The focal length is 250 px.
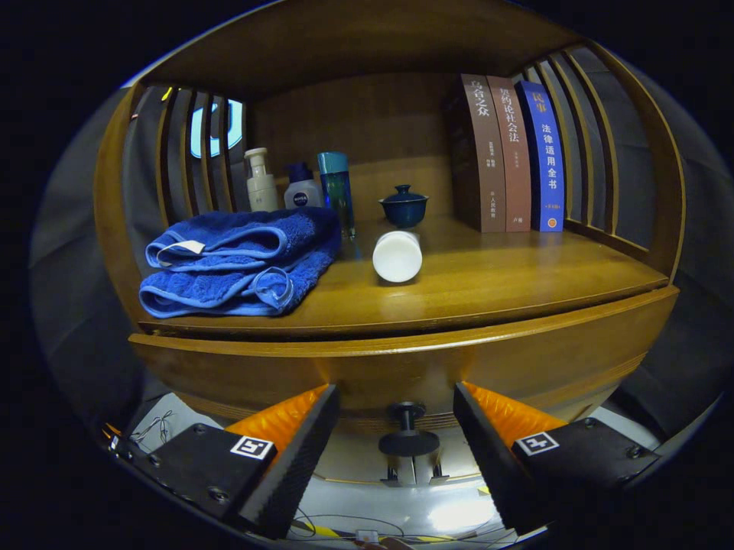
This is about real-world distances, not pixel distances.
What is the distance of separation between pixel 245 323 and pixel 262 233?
3.06 inches

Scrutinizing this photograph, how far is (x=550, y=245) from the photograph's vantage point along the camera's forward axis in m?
0.222

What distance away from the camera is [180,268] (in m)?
0.170

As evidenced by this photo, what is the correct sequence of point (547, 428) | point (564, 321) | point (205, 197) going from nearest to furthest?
point (547, 428), point (564, 321), point (205, 197)

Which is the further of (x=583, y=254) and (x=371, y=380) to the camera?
(x=583, y=254)

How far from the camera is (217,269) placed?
0.163 metres

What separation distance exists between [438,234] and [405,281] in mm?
149

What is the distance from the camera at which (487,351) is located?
11.0cm

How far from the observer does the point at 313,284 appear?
0.198 meters

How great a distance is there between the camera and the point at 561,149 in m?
0.230

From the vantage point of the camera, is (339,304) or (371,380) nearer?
(371,380)

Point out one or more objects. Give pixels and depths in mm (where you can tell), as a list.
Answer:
- countertop [511, 283]: 159 mm
- folded blue towel [236, 263]: 167 mm
- drawer knob [407, 437]
- dark blue lidded cup [404, 205]: 323 mm

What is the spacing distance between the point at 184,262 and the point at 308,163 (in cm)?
33.9

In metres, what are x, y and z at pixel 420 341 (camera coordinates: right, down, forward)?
(0.026, 0.037, 0.117)

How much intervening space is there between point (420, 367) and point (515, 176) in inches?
11.36

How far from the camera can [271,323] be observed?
15.4 cm

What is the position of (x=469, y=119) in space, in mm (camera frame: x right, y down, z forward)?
(119, -228, 236)

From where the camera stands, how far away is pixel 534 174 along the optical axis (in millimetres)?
249
